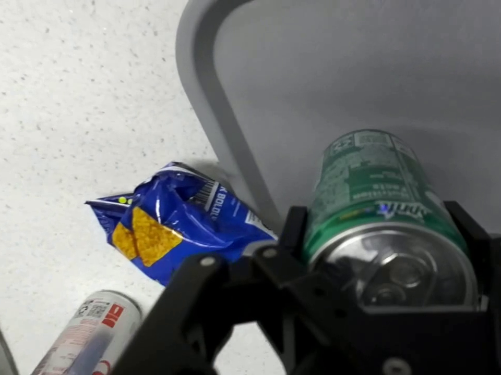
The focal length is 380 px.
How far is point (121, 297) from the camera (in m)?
0.368
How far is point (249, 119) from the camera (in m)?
0.273
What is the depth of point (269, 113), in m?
0.271
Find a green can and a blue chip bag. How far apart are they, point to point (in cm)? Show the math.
Green can: pixel (385, 244), depth ≈ 12.1 cm
Blue chip bag: pixel (181, 217), depth ≈ 26.3 cm
Gap in the image plane ≈ 11.0 cm
Depth gap = 26.3 - 12.1 = 14.2 cm
Total distance = √(gap in the image plane² + depth gap²) = √(11.0² + 14.2²) = 18.0 cm
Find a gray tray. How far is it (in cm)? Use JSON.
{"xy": [492, 78], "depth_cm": 25.0}
